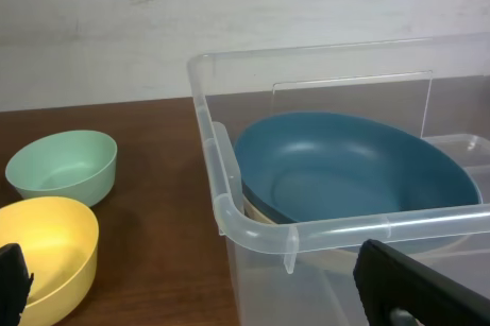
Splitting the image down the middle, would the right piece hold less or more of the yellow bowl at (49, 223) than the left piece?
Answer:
Less.
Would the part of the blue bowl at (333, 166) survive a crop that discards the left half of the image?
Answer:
Yes.
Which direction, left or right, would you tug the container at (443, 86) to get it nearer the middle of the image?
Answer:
Left.
